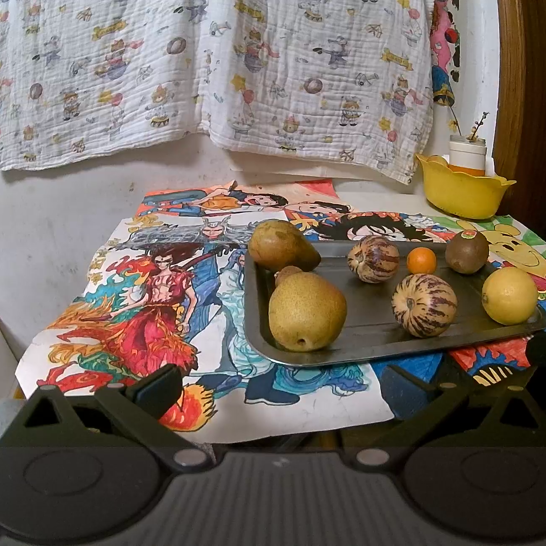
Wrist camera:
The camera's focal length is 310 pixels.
> Which object has less sideways clearance from the picture's right border, the striped round fruit seen at (424, 302) or the tan pear-shaped fruit seen at (307, 308)?
A) the striped round fruit
B) the tan pear-shaped fruit
A)
> If a second camera were placed far out along the first camera's view direction, facing back at it, which object would it see as more distant, the small orange fruit seen at (421, 260) or the tan pear-shaped fruit seen at (307, 308)?
A) the tan pear-shaped fruit
B) the small orange fruit
A)
> Scanning the photo from left to right, which object comes up first: the tan pear-shaped fruit seen at (307, 308) or the small orange fruit seen at (421, 260)?
A) the tan pear-shaped fruit
B) the small orange fruit
A)
